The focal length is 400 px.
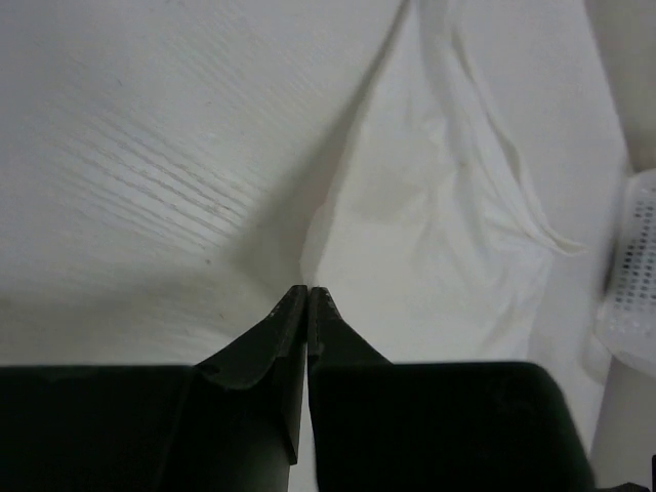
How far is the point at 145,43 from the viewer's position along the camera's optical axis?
0.14 metres

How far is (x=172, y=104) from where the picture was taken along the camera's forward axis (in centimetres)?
14.9

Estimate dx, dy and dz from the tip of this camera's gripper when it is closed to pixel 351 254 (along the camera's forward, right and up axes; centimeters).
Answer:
(7.4, 2.2, 1.5)

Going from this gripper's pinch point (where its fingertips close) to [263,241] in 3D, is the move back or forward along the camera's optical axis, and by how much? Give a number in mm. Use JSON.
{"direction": "forward", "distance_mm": 34}

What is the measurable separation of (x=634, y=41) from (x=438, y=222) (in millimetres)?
409

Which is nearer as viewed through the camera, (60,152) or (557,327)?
(60,152)

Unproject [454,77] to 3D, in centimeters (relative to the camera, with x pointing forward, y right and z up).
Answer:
(26.9, 9.1, 11.8)

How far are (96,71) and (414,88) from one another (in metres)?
0.18

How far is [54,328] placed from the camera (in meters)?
0.13

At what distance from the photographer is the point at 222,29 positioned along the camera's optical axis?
0.16 metres

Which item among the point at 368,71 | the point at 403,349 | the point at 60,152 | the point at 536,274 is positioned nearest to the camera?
the point at 60,152

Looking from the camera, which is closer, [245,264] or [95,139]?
[95,139]

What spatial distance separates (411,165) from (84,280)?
0.19 m

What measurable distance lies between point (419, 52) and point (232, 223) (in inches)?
6.40

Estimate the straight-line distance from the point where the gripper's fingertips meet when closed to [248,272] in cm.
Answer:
4.1

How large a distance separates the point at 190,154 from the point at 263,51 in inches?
2.26

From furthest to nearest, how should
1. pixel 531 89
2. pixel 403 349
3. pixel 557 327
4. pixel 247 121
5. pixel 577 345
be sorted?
pixel 577 345 → pixel 557 327 → pixel 531 89 → pixel 403 349 → pixel 247 121

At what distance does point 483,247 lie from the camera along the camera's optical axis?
32.0 centimetres

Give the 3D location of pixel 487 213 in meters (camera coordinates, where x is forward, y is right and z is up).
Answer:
(0.319, 0.134, 0.030)

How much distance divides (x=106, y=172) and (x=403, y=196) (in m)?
0.17

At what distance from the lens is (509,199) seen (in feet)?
1.12

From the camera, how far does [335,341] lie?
9.1cm

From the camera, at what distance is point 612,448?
26.90 inches

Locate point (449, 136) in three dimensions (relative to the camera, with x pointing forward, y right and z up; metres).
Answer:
(0.272, 0.088, 0.079)

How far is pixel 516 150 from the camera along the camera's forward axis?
1.119 ft

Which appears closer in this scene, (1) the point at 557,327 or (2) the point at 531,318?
(2) the point at 531,318

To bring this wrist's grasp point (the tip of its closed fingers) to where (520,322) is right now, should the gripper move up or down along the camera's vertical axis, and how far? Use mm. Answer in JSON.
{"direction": "down", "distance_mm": 52}
